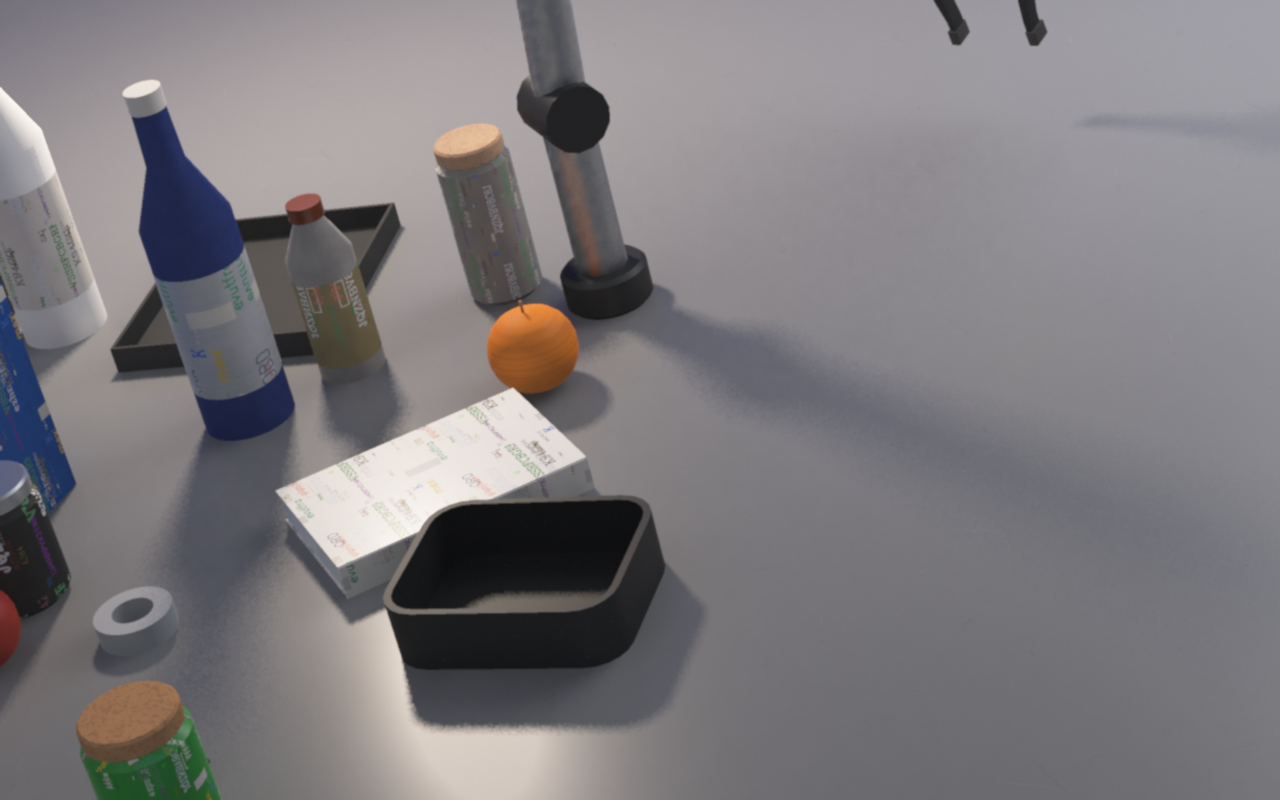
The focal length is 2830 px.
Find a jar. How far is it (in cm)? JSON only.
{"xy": [143, 746], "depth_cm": 177.1}
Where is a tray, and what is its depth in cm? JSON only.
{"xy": [526, 583], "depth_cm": 202.6}
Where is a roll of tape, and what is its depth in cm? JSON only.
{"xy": [136, 621], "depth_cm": 206.5}
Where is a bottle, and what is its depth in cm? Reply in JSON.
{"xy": [206, 283], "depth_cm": 223.4}
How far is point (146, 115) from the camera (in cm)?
218.4
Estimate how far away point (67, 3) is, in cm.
329.8
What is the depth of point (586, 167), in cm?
229.3
